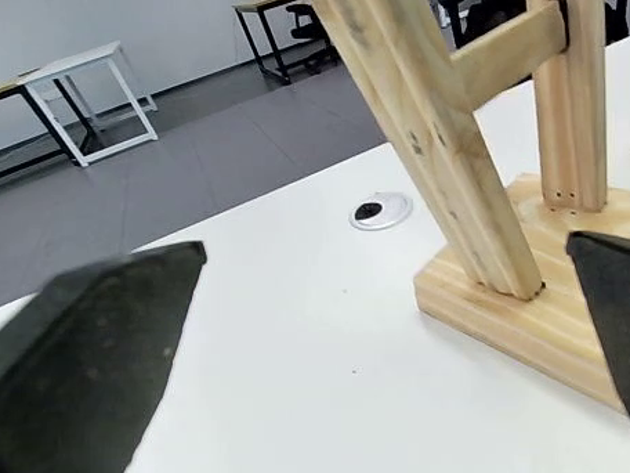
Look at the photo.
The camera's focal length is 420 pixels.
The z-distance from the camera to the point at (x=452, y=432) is 204 mm.
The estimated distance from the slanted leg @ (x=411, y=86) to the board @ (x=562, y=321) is 136 mm.
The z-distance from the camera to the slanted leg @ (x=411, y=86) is 146 mm.
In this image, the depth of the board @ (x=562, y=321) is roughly 193 mm.
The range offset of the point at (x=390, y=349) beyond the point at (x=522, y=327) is 56 mm.
